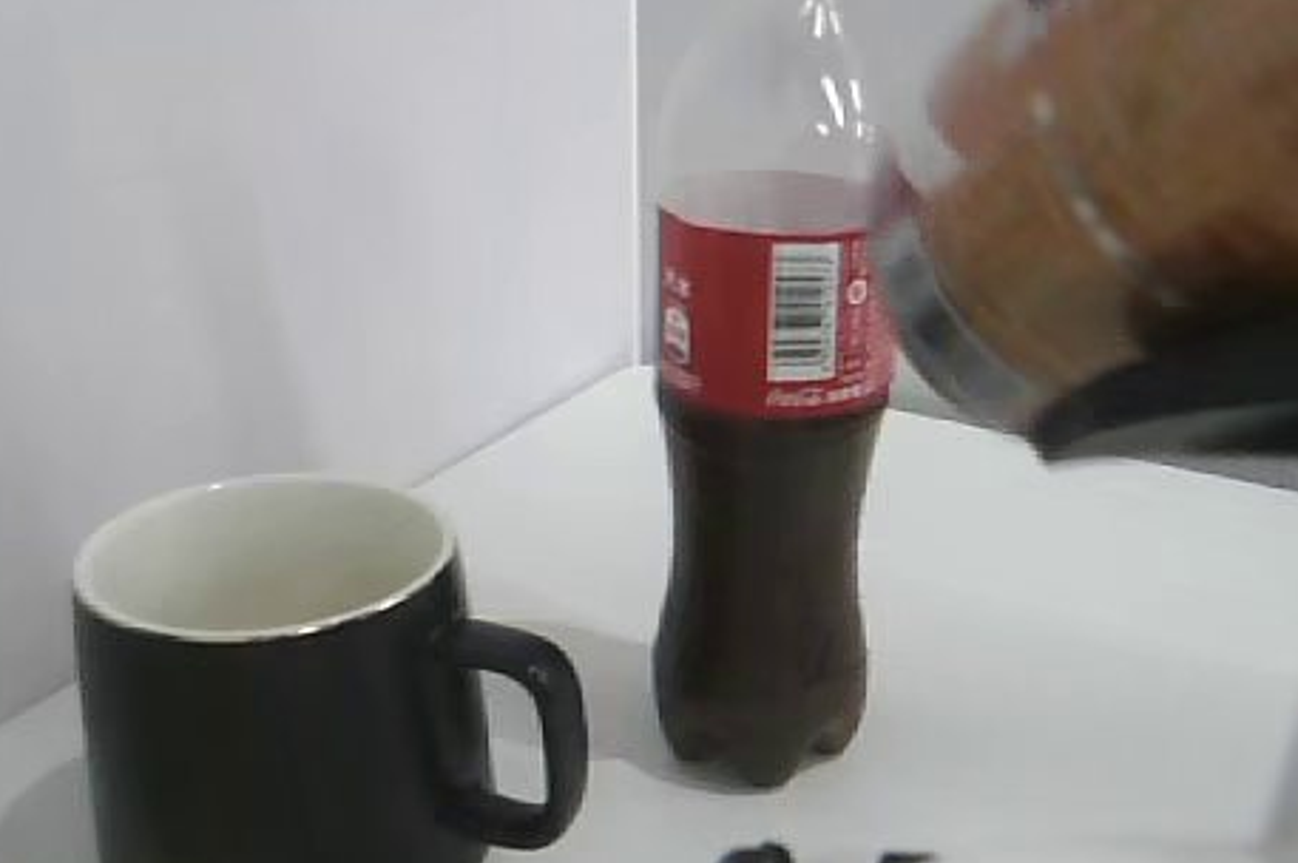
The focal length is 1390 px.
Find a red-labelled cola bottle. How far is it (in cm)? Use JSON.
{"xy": [765, 455], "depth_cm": 35.1}
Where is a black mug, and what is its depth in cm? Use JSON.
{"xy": [274, 725], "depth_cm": 29.5}
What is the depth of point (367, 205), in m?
0.50
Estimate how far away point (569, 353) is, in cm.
65.0
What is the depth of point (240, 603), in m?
0.35
